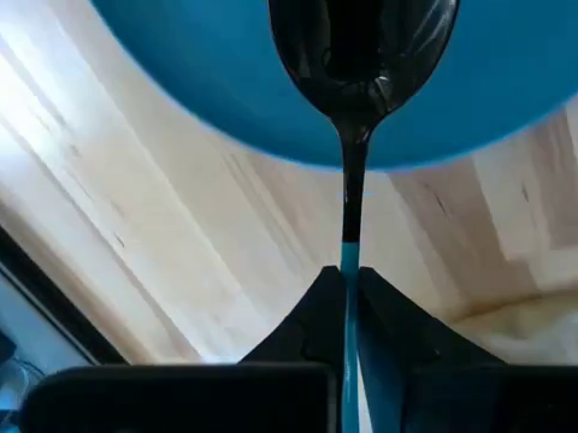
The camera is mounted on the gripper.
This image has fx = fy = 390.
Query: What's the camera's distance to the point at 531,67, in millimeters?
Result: ~154 mm
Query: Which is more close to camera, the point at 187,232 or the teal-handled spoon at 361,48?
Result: The teal-handled spoon at 361,48
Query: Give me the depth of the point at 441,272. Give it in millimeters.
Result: ~224 mm
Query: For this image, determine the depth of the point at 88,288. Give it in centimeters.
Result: ~34.0 cm
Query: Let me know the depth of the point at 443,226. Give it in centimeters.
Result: ~20.9 cm
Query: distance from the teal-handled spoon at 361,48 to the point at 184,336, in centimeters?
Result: ~30.7 cm
